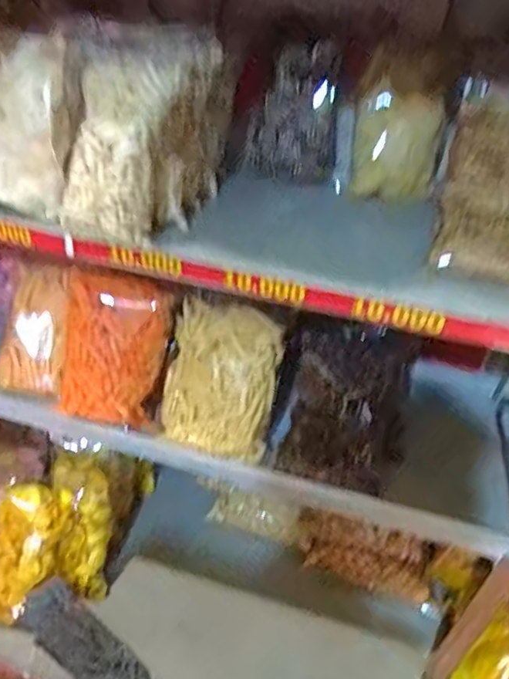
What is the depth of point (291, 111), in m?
0.81
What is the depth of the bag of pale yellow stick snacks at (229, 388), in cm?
84.9
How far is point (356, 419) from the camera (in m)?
0.80
